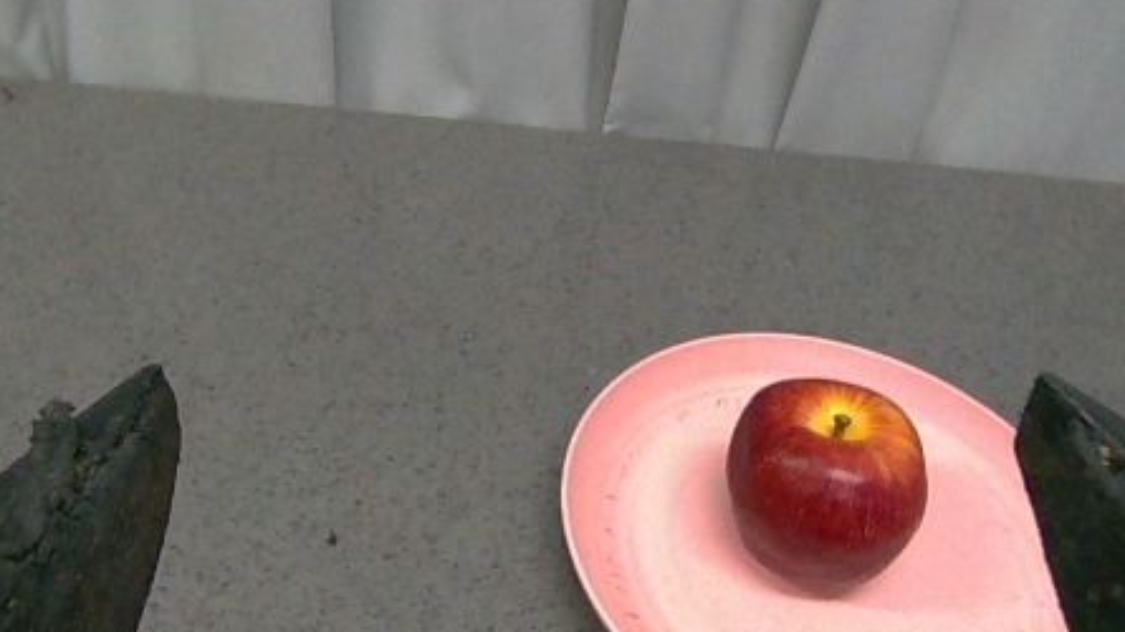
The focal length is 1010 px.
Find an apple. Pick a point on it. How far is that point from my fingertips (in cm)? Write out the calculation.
Where the fingertips would meet: at (599, 403), depth ≈ 10.2 cm
Apple: at (827, 456), depth ≈ 38.3 cm
Forward = object depth − fingertip depth = 38.3 − 10.2 = 28.1 cm
Right of the fingertips ≈ 11.6 cm
Down from the fingertips ≈ 7.1 cm
Straight-line distance = √(forward² + right² + down²) = √(28.1² + 11.6² + 7.1²) = 31.2 cm
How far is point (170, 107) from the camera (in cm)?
74.3
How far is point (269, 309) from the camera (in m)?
0.556
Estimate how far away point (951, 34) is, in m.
0.685
